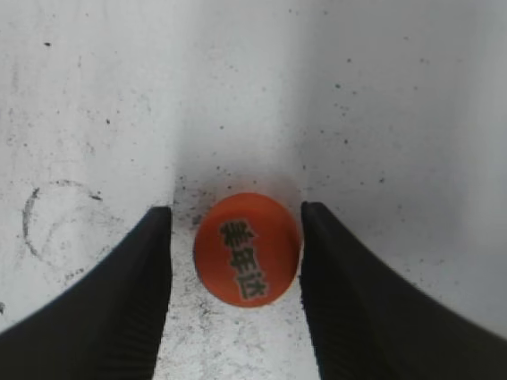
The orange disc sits 5 inches from the camera.
